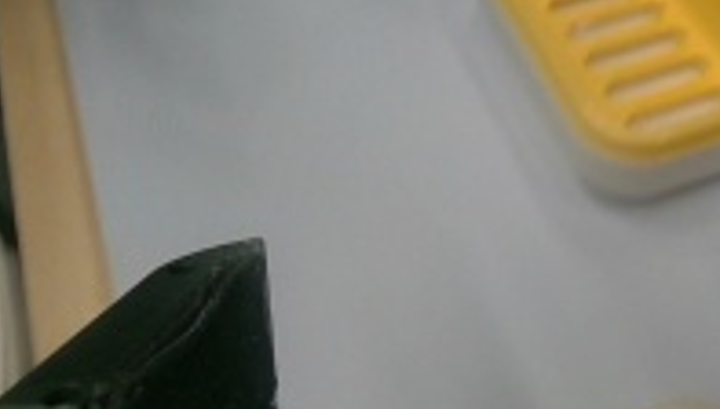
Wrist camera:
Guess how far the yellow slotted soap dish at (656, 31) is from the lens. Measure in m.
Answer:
0.301 m.
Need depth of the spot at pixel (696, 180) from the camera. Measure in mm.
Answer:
270 mm.
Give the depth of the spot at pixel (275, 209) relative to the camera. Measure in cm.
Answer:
29.2 cm.
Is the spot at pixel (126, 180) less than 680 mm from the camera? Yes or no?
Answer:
Yes.
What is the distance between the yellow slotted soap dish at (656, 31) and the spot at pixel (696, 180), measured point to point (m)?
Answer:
0.068 m.
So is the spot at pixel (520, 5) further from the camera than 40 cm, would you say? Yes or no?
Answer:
No.
